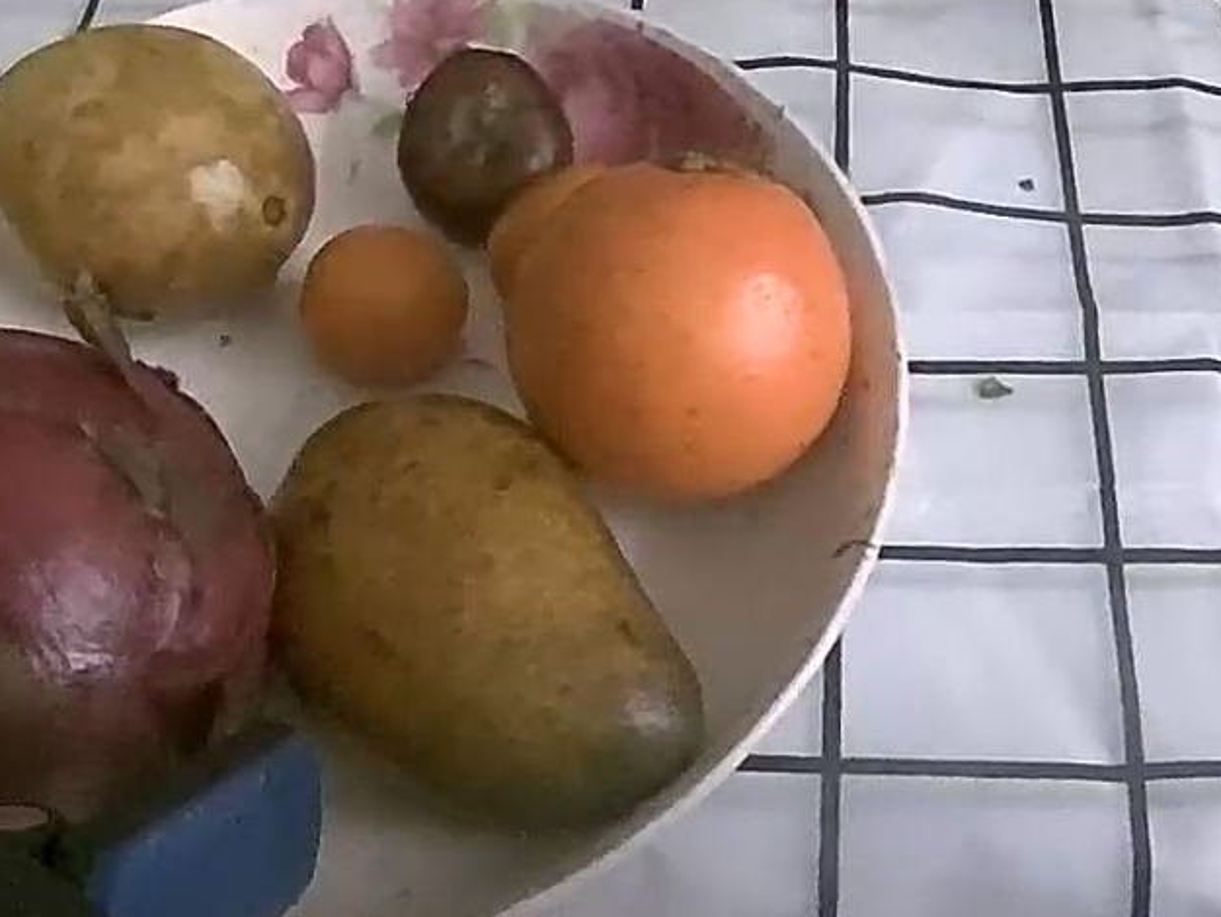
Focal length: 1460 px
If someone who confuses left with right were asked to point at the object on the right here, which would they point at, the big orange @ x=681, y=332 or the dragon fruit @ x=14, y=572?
The dragon fruit

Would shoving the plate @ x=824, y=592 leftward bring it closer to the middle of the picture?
Yes

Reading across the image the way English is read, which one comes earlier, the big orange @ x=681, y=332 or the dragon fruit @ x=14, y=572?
The dragon fruit

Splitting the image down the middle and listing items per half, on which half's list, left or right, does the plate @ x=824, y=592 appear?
Right

